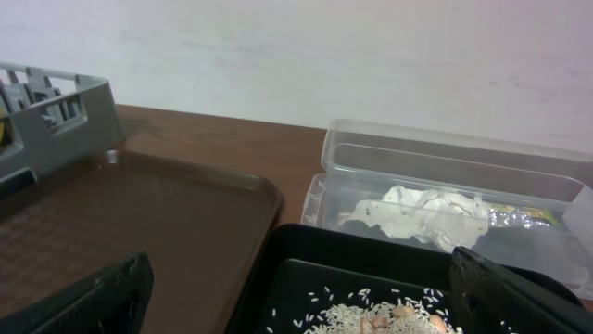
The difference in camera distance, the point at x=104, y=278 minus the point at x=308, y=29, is -46.1 centimeters.
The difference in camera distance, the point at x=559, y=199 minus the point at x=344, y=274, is 7.4 centimeters.
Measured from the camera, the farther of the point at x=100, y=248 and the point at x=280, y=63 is the point at x=280, y=63.
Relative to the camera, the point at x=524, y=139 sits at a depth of 57.8 centimeters.
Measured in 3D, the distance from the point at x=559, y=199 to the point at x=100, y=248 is 54.2 centimeters.
